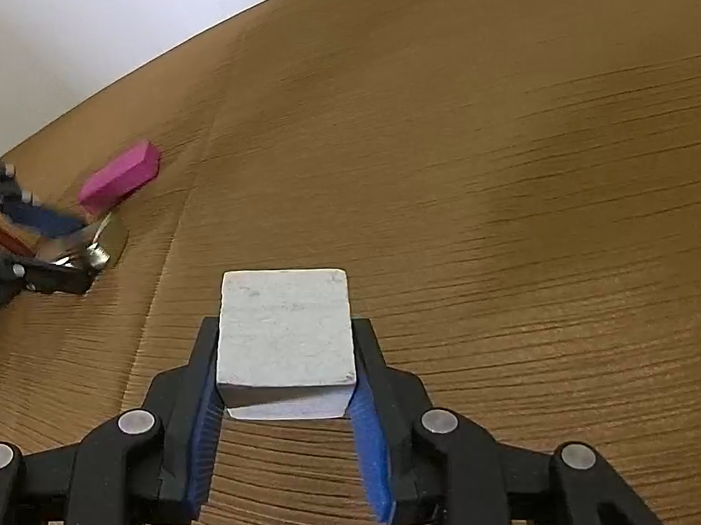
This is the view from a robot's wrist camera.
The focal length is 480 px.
Q: What would you say the width of the white cube is? Reply in plain English.
A: The white cube is approximately 0.030 metres in width.
Q: Find the distance between the table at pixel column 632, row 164 and the camera. Reply in plain English.
A: From the lens, the table is about 0.140 metres away.
